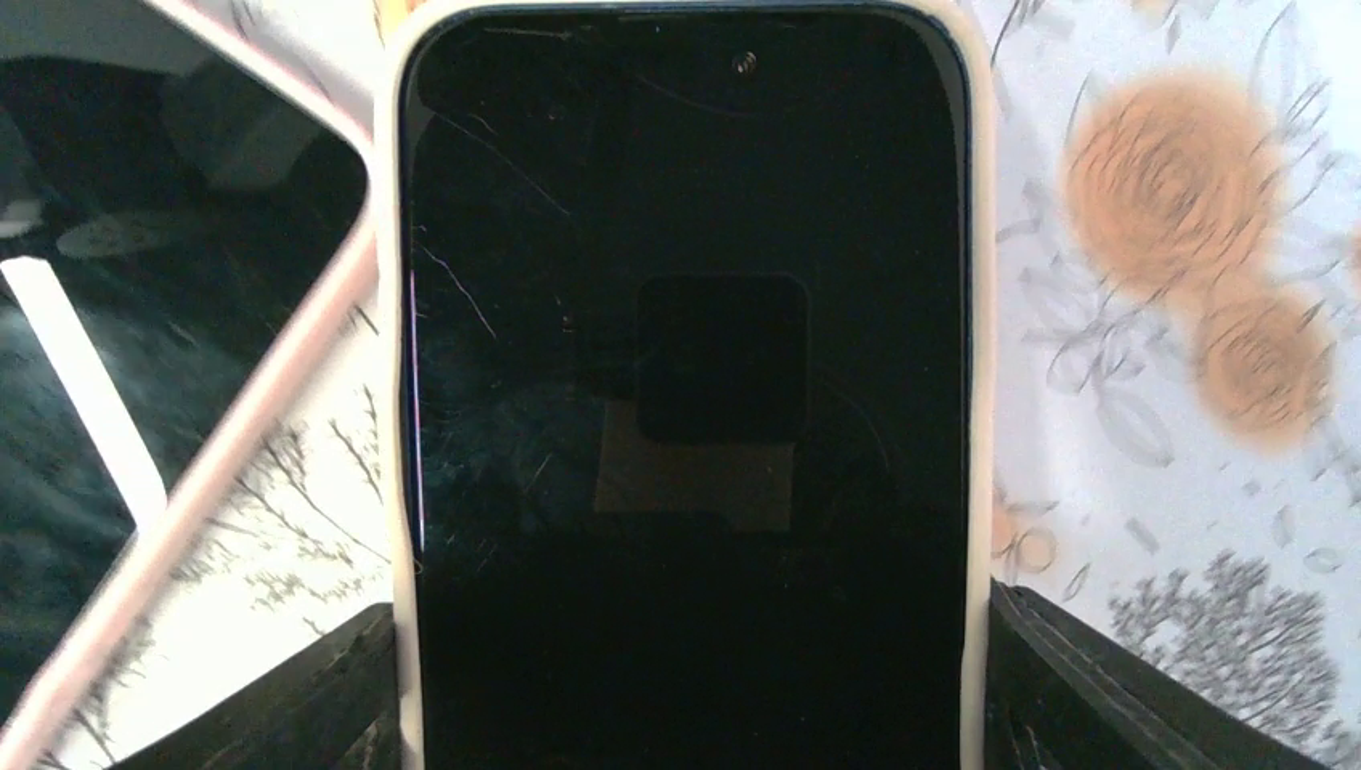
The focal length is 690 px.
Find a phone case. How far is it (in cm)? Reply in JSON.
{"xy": [153, 552], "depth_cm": 11.0}
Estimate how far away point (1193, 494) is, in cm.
14.1
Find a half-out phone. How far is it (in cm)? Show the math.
Location: (687, 236)
Endpoints: (394, 385), (989, 385)
Size in pixels = 989 - 394 = 595 px
True size ≈ 7.1 cm
Depth = focal length × true size / size in pixels = 690 × 7.1 / 595 = 8.2 cm
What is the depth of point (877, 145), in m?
0.079
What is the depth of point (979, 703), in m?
0.071
